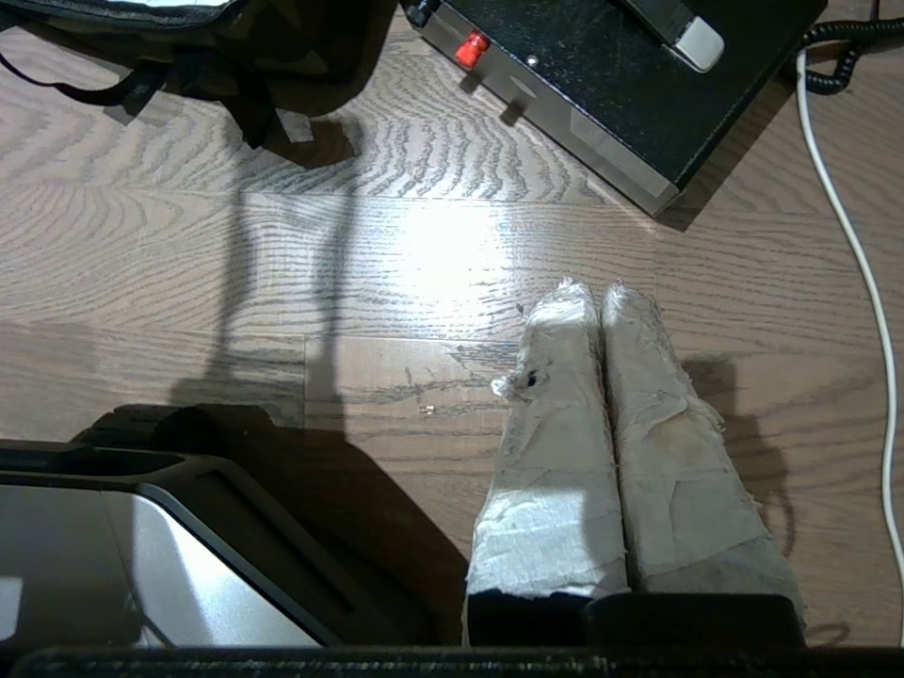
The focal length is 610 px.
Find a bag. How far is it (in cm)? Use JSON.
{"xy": [259, 55], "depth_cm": 46.6}
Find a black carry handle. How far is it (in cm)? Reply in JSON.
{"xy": [129, 95], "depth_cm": 56.2}
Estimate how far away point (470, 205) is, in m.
0.570
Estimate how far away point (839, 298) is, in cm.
56.8
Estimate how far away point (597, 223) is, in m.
0.569
